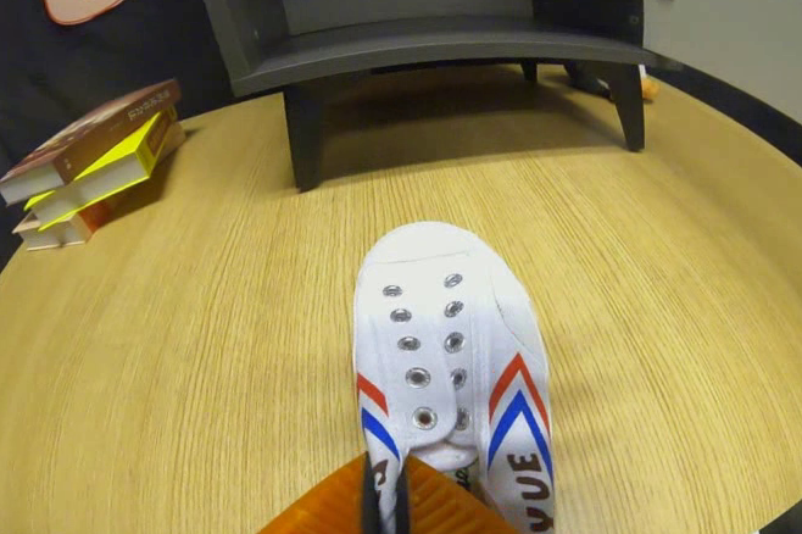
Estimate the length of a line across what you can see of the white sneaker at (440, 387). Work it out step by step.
Physical size ~ 7.3 cm
Edge pixels: (359, 391), (545, 382)
Apparent size = sqrt((545 - 359)**2 + (391 - 382)**2) = 186 px
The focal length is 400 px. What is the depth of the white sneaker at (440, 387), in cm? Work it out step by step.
Depth = focal length * physical size / apparent size = 400 * 7.3 / 186 = 15.7 cm
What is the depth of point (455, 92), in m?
0.465
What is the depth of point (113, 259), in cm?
31.0
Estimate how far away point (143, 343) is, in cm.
23.5
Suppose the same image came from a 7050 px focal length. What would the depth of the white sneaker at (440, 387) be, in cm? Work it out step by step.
Depth = focal length * physical size / apparent size = 7050 * 7.3 / 186 = 276.7 cm
